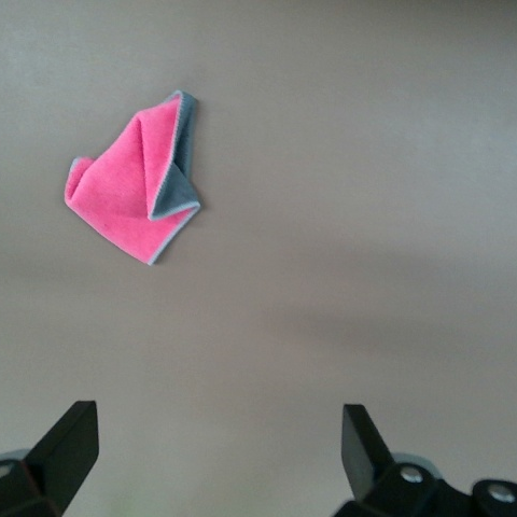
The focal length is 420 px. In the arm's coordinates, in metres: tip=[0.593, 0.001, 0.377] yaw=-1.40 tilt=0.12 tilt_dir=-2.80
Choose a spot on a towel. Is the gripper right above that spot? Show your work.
Towel: pixel (133, 193)
Going straight down, the gripper lands at: (233, 238)
Offset right in the image ≈ -0.117 m
Offset up in the image ≈ 0.061 m
Image right, in the arm's axes = (cos(yaw), sin(yaw)) = (cos(-1.40), sin(-1.40)) = (0.170, -0.985)
Image up, in the arm's axes = (-sin(yaw), cos(yaw)) = (0.985, 0.170)
Move = offset right * image right + offset up * image up = -0.117 * (0.170, -0.985) + 0.061 * (0.985, 0.170) = (0.040, 0.126) m
Target = tip + move = (0.593, 0.001) + (0.040, 0.126) = (0.633, 0.127) m
Distance to move = sqrt(0.040^2 + 0.126^2) = 0.132 m
Lined up (within 0.02 m)? 0.132 >= 0.02, so no
